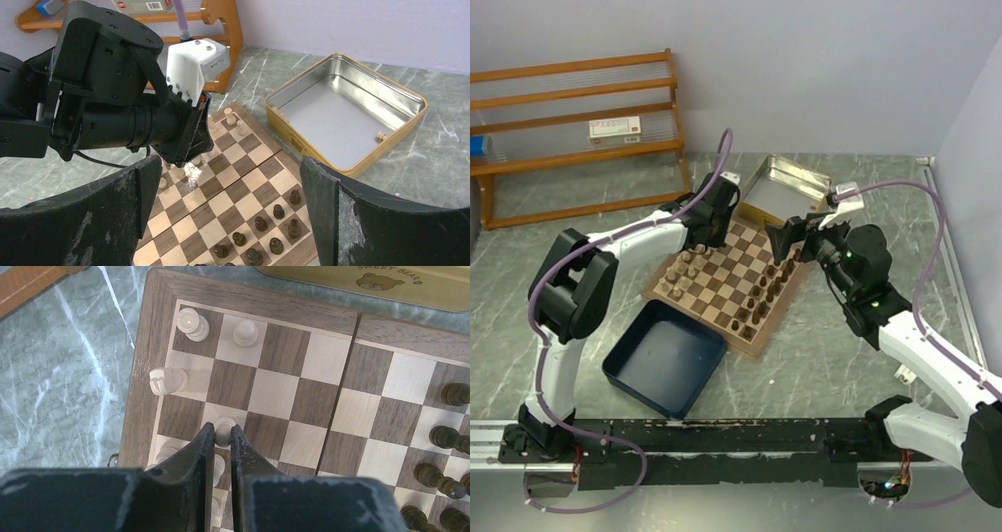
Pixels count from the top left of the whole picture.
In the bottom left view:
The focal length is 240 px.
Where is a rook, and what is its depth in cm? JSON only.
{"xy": [191, 321], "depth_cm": 13.2}
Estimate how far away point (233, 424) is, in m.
0.166
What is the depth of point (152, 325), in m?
0.163
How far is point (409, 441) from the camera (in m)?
0.167
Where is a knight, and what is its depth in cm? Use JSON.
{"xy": [166, 381], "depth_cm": 13.3}
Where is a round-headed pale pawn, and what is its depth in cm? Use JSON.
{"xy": [223, 431], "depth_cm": 15.0}
